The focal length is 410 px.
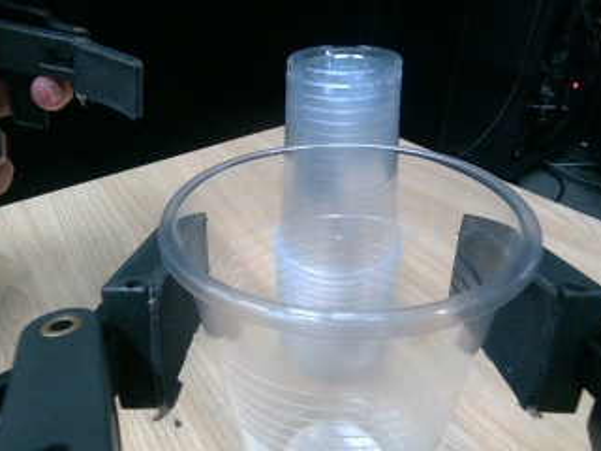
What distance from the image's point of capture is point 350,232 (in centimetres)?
9.6

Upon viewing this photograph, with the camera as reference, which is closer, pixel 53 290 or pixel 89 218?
pixel 53 290

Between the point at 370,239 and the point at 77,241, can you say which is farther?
the point at 77,241

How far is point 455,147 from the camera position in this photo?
1436mm

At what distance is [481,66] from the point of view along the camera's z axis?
4.157 ft

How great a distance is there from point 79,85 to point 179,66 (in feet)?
2.646

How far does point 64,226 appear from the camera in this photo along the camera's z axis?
39.7 centimetres

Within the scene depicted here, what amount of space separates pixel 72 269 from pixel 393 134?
0.297 meters

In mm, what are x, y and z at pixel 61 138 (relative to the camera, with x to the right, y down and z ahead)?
(-434, -158, 725)

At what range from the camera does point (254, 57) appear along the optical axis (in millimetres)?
1068

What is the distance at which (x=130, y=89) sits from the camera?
0.182 meters

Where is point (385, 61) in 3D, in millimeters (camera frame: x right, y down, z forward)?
(35, -68, 170)

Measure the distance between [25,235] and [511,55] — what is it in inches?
52.02

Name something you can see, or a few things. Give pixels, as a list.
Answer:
- single clear cup (354, 311)

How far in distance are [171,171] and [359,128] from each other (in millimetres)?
373

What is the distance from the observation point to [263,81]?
112.1 cm

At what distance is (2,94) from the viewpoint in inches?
8.18

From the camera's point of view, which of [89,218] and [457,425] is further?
[89,218]
